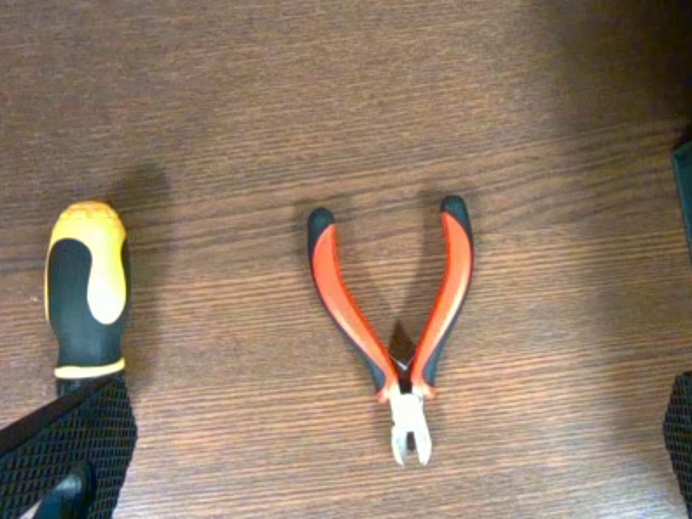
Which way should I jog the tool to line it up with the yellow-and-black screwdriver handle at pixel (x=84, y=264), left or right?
Looks like left.
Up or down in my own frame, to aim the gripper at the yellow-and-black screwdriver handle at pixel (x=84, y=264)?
You'd move down.
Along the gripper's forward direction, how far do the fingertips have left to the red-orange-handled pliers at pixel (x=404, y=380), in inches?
Estimated 4.1 in.
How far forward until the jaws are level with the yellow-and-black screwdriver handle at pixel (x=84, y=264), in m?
About 0.108 m.
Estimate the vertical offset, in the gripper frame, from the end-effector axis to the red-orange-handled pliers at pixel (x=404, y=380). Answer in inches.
Move the gripper 3.6 in down.
